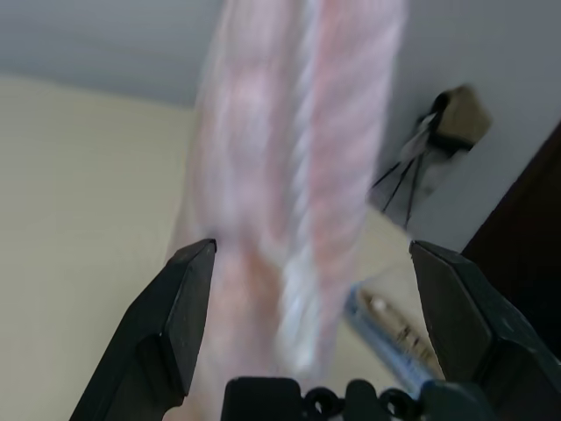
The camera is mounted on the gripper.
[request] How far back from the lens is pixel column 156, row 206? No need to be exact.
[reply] approximately 53cm
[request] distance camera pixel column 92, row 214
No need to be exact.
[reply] approximately 47cm
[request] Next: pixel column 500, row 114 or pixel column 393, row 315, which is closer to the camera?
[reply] pixel column 393, row 315
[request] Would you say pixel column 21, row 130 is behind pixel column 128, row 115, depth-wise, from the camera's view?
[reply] no
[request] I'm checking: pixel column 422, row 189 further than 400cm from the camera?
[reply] no
